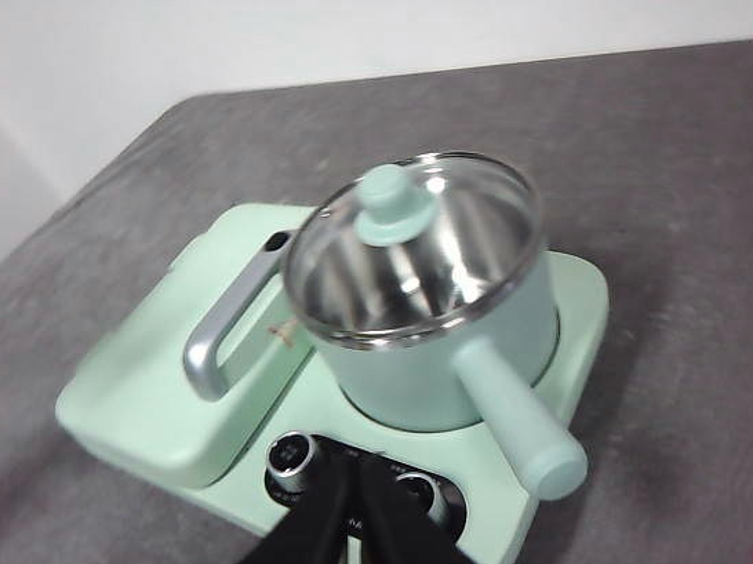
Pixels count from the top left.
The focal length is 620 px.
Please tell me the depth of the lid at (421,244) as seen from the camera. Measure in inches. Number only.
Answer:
14.7
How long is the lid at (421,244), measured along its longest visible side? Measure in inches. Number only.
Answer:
5.9
